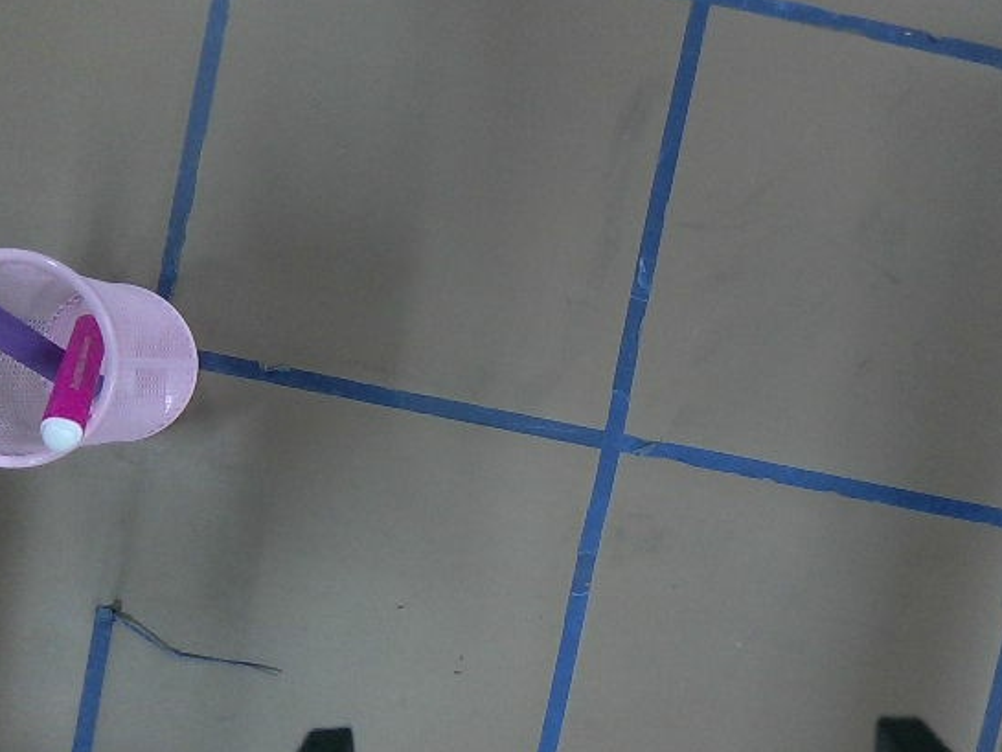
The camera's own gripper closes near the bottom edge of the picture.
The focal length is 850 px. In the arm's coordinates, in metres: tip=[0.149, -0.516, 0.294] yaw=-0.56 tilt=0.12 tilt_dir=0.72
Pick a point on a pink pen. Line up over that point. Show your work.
Pink pen: at (70, 405)
Spot straight below the gripper: (556, 549)
Offset right in the picture ≈ -0.194 m
Offset up in the picture ≈ 0.076 m
Picture right, in the arm's axes = (cos(yaw), sin(yaw)) = (cos(-0.56), sin(-0.56)) = (0.847, -0.531)
Picture up, in the arm's axes = (-sin(yaw), cos(yaw)) = (0.531, 0.847)
Move = offset right × picture right + offset up × picture up = -0.194 × (0.847, -0.531) + 0.076 × (0.531, 0.847) = (-0.124, 0.167) m
Target = tip + move = (0.149, -0.516) + (-0.124, 0.167) = (0.025, -0.349) m
Length of the move = √((-0.124)² + 0.167²) = 0.208 m
Lined up already (within 0.02 m)? 0.208 ≥ 0.02, so no
